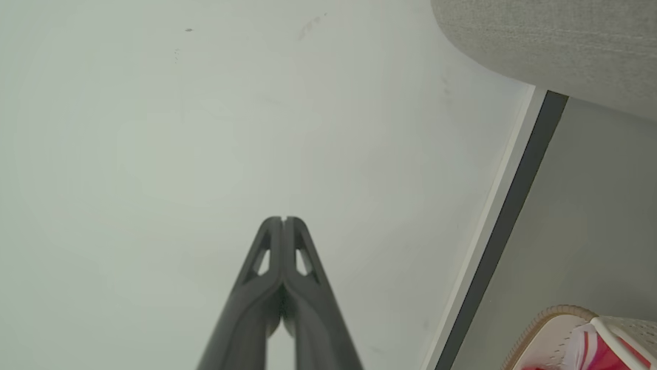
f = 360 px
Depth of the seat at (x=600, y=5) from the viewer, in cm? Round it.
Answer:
20
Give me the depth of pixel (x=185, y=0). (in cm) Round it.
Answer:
47
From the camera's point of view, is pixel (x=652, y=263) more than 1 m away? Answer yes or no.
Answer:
no
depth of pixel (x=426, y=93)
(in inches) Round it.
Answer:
23
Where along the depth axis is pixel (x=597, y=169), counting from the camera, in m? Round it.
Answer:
0.58
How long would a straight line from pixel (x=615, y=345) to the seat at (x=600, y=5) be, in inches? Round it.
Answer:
13
